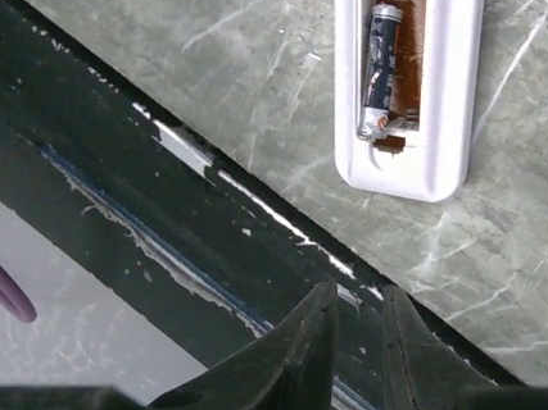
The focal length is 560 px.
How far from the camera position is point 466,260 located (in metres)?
0.211

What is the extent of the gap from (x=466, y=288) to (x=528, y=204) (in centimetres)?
4.6

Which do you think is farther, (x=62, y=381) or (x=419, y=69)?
(x=62, y=381)

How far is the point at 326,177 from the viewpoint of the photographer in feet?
0.766

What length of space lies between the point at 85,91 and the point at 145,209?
63mm

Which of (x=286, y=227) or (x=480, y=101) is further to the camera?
(x=286, y=227)

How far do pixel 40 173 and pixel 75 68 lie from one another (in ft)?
0.230

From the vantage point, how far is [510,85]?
178 millimetres

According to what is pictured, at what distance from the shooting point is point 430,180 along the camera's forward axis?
18.6 centimetres

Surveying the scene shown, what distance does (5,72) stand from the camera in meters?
0.318

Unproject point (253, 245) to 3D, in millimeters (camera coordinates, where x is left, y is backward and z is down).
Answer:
(9, -270, 19)

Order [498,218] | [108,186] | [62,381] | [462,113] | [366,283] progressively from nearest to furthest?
[462,113] → [498,218] → [366,283] → [108,186] → [62,381]

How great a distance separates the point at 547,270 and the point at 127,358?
26.2 cm

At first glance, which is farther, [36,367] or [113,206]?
[36,367]

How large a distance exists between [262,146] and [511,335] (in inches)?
5.18

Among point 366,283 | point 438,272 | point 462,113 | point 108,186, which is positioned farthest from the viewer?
point 108,186

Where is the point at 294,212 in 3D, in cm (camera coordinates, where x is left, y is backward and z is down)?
(-1.0, -25.2, 0.3)

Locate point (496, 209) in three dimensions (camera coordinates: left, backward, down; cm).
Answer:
(-8.2, -19.6, 0.1)

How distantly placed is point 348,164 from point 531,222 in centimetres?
7.1

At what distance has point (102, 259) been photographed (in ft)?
1.087

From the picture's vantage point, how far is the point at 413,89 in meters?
0.180

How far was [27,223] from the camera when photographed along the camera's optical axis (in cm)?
35.9

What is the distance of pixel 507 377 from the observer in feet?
0.726
